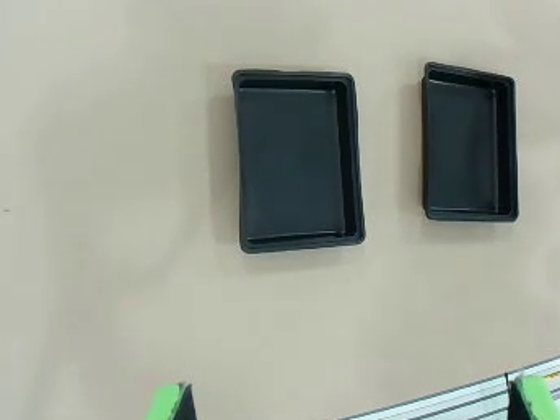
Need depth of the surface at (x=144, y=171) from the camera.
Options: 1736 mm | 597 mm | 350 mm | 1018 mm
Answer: 597 mm
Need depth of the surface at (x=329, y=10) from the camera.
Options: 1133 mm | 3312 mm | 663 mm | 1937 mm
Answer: 663 mm
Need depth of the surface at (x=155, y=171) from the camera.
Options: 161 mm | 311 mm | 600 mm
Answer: 600 mm
